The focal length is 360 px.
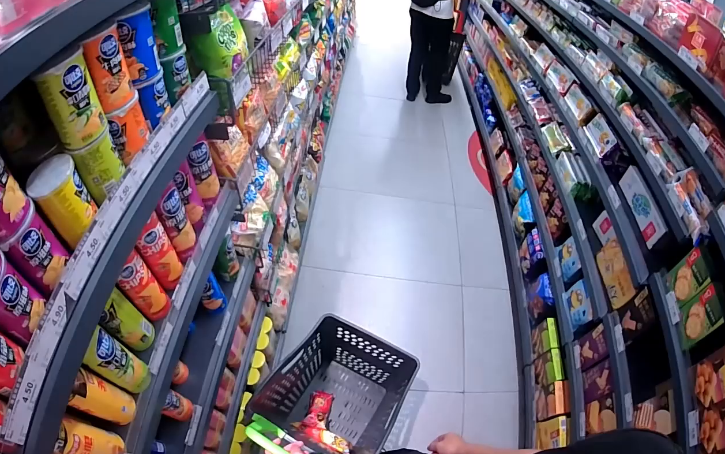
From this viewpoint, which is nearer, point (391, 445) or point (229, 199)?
point (229, 199)

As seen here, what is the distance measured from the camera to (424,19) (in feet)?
7.822

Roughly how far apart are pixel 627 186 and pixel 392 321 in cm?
126.6

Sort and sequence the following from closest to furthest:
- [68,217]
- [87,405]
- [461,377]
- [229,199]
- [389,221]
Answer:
[68,217]
[87,405]
[229,199]
[461,377]
[389,221]

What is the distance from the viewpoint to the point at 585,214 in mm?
1442

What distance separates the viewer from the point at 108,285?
0.350 metres

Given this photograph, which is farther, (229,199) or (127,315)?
(229,199)

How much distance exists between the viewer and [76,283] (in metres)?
0.306

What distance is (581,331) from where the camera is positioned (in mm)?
1239

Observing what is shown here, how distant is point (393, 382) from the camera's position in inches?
51.64

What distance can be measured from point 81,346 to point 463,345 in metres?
1.699

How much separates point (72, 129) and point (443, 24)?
9.024 ft

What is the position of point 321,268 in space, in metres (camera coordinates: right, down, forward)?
(-0.208, 0.213, 1.790)

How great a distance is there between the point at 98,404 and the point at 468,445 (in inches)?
26.41

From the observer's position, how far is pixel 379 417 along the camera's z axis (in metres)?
1.306

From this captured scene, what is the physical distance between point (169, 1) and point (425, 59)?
271.9cm

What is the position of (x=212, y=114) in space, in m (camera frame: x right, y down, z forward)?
(-0.274, -0.206, 0.586)

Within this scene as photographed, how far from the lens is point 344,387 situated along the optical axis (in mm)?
1403

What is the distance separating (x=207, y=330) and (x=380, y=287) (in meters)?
1.081

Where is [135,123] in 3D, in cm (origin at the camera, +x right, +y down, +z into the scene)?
(-30.8, -14.0, 39.8)

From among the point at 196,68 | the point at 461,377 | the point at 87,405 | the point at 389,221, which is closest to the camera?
the point at 87,405

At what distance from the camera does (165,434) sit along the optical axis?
660 millimetres

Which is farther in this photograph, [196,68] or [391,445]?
[391,445]
